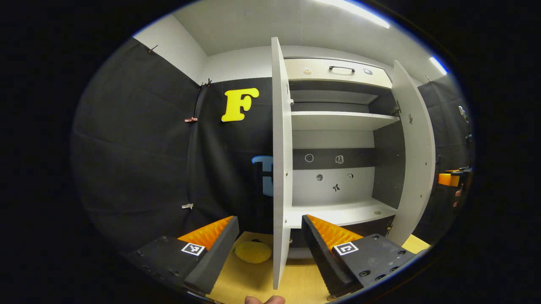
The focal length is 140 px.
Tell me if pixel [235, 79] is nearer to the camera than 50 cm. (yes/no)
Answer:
No.
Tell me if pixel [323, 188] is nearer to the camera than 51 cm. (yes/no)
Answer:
No.
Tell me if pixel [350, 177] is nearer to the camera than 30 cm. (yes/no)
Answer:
No.
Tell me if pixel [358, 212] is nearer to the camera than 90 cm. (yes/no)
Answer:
Yes.
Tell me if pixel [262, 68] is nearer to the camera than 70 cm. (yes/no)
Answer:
No.
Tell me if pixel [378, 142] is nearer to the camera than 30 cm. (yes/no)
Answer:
No.
